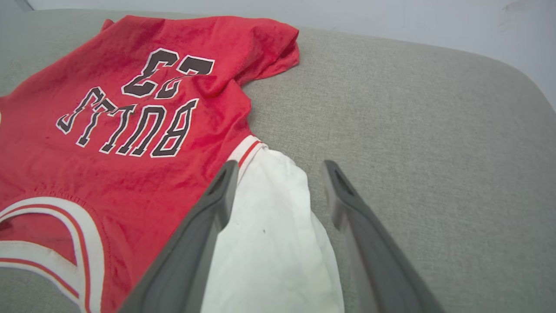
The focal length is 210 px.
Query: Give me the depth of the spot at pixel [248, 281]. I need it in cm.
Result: Close to 16.0 centimetres.
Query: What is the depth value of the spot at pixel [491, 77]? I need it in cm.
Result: The camera is 29.4 centimetres from the spot at pixel [491, 77].
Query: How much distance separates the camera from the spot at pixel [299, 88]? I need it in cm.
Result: It's roughly 25.8 centimetres from the lens.
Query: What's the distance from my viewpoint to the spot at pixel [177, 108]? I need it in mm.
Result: Roughly 229 millimetres.
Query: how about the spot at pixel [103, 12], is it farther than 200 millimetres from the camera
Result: yep
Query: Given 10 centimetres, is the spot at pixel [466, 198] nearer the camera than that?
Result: nope
